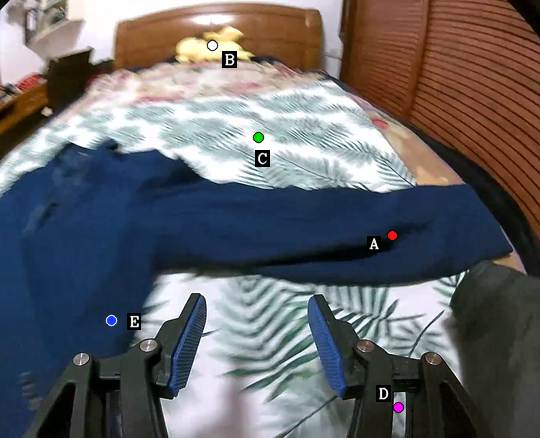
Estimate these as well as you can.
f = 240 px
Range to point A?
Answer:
Estimated at 9.3 inches.
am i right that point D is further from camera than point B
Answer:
no
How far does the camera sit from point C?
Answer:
17.7 inches from the camera.
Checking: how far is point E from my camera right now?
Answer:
I'd say 5.9 inches.
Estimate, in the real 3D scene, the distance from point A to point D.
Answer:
Looks like 6.8 inches.
